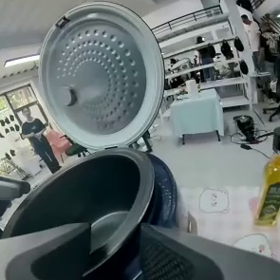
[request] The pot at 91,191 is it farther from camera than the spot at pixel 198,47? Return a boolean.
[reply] false
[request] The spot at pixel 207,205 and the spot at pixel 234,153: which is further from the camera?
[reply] the spot at pixel 234,153
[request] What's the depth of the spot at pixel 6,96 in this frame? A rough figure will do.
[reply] 301cm
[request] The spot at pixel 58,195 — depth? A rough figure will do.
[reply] 20cm
